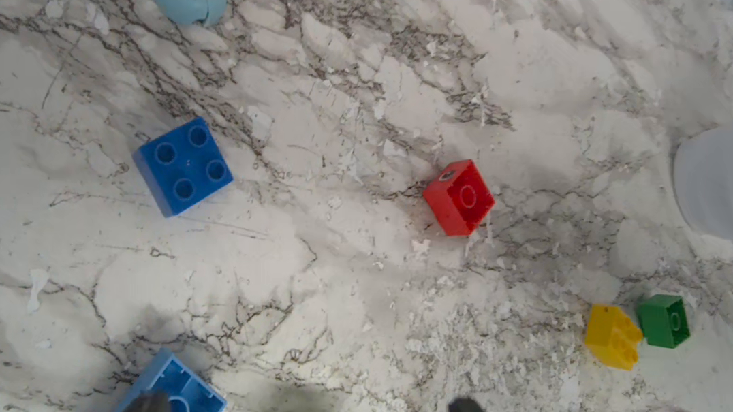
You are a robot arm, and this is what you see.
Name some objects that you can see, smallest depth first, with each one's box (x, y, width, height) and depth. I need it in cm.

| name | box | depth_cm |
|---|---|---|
| blue toy block | [134, 118, 99, 99] | 19.9 |
| red toy block | [423, 160, 72, 76] | 27.4 |
| yellow toy block | [585, 305, 58, 65] | 32.9 |
| green toy block | [638, 295, 53, 53] | 36.1 |

